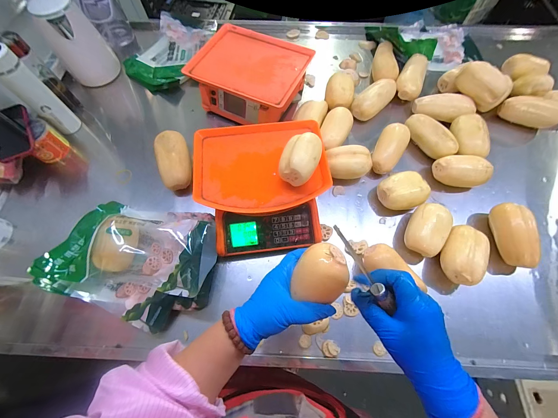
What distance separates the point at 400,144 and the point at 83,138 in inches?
36.75

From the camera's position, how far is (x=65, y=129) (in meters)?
0.686

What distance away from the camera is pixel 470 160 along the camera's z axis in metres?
0.587

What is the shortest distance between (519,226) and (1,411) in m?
1.262

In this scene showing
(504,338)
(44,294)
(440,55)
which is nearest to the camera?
(504,338)

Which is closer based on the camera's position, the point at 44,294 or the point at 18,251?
the point at 18,251

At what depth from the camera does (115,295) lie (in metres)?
0.496

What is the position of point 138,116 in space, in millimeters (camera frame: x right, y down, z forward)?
(-567, -375, 978)

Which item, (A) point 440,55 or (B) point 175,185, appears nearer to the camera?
(B) point 175,185

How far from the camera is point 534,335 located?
19.60 inches

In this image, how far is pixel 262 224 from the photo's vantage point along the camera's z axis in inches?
20.93

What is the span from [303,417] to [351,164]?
1.613 feet

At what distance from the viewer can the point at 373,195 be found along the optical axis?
0.632 m

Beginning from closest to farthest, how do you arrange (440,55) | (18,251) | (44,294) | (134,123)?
(18,251) → (44,294) → (440,55) → (134,123)

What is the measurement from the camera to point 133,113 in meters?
0.951

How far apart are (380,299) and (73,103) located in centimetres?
100.1

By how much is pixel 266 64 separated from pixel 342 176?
365mm

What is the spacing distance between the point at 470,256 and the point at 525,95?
1.774 feet

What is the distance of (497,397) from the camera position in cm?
99.4

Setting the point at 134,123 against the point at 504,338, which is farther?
the point at 134,123

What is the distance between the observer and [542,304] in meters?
0.518

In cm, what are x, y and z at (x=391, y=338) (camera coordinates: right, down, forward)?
(12.7, 14.6, 27.2)

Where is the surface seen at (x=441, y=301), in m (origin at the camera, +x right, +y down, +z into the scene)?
(0.357, 0.204, 0.532)
